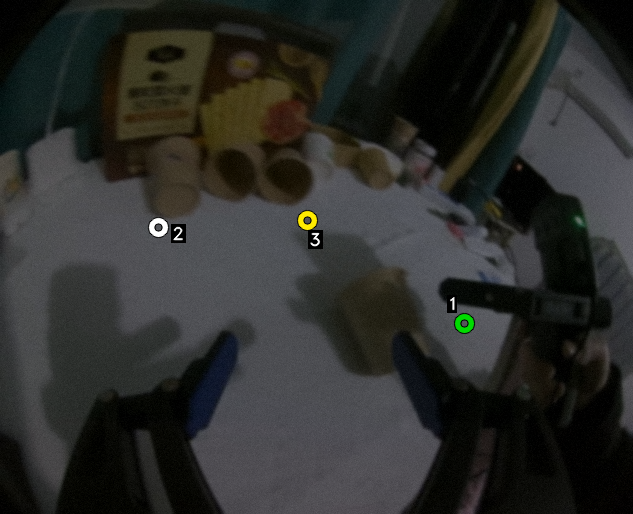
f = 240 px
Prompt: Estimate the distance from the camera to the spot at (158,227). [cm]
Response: 23.4 centimeters

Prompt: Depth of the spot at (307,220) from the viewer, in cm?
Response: 33.6 centimeters

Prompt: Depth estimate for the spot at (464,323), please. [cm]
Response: 31.5 centimeters

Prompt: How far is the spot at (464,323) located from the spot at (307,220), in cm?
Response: 28.4 centimeters

